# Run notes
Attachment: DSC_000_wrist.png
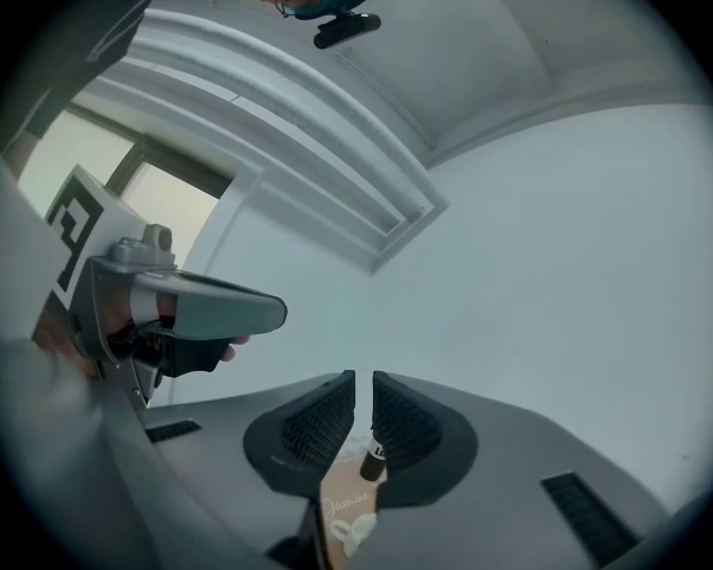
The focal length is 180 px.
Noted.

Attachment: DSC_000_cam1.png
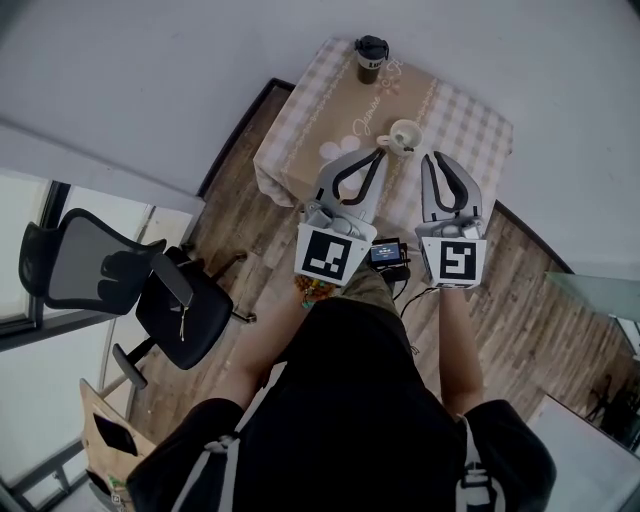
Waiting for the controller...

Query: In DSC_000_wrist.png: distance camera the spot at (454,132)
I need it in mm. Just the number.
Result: 1310
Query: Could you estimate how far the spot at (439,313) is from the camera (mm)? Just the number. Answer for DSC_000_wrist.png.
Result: 711
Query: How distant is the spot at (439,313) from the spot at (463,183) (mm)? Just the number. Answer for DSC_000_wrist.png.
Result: 788
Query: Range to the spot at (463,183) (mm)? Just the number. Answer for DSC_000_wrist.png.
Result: 869
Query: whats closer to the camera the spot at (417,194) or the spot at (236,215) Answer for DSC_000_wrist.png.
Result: spot at (236,215)
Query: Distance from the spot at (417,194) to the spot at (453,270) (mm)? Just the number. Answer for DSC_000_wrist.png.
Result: 740
